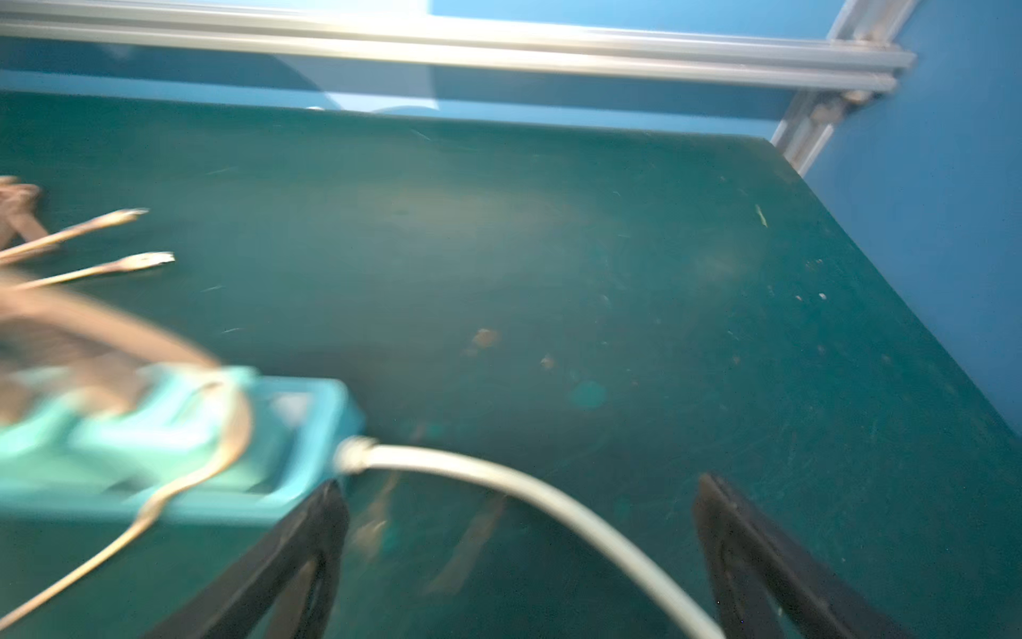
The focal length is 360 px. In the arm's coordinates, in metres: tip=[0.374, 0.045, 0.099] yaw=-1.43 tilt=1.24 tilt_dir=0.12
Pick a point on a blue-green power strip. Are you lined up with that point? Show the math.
Blue-green power strip: at (164, 443)
Going straight down, the gripper lands at: (503, 570)
Gap right in the picture ≈ -0.113 m
Gap up in the picture ≈ 0.018 m
Picture right, in the arm's axes = (cos(yaw), sin(yaw)) = (cos(-1.43), sin(-1.43)) = (0.140, -0.990)
Picture up, in the arm's axes = (-sin(yaw), cos(yaw)) = (0.990, 0.140)
Move = gap right · picture right + gap up · picture up = -0.113 · (0.140, -0.990) + 0.018 · (0.990, 0.140) = (0.002, 0.114) m
Goal = tip + move = (0.374, 0.045) + (0.002, 0.114) = (0.376, 0.159) m
Length of the move = √(0.002² + 0.114²) = 0.114 m
Lined up (within 0.02 m)? 0.114 ≥ 0.02, so no
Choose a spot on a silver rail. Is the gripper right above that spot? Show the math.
Silver rail: at (443, 43)
Going straight down, the gripper lands at: (503, 570)
Gap right in the picture ≈ -0.072 m
Gap up in the picture ≈ 0.382 m
Picture right, in the arm's axes = (cos(yaw), sin(yaw)) = (cos(-1.43), sin(-1.43)) = (0.140, -0.990)
Picture up, in the arm's axes = (-sin(yaw), cos(yaw)) = (0.990, 0.140)
Move = gap right · picture right + gap up · picture up = -0.072 · (0.140, -0.990) + 0.382 · (0.990, 0.140) = (0.368, 0.125) m
Goal = tip + move = (0.374, 0.045) + (0.368, 0.125) = (0.742, 0.170) m
Length of the move = √(0.368² + 0.125²) = 0.389 m
Lined up (within 0.02 m)? 0.389 ≥ 0.02, so no
